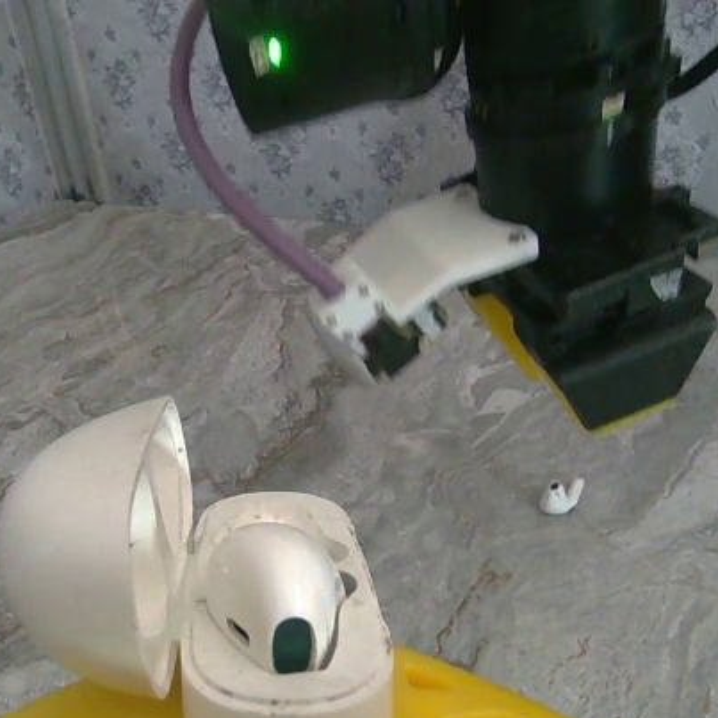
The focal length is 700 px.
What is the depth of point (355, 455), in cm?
39.6
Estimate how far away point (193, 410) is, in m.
0.44
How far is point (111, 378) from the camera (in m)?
0.47
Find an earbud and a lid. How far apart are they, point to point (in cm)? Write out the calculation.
Earbud: pixel (273, 583), depth ≈ 6.1 cm
Lid: pixel (95, 521), depth ≈ 5.9 cm
Offset across the image ≈ 1.6 cm
Depth offset = 6.1 - 5.9 = 0.2 cm
Total distance = sqrt(offset across the image^2 + depth offset^2) = sqrt(1.6^2 + 0.2^2) = 1.6 cm
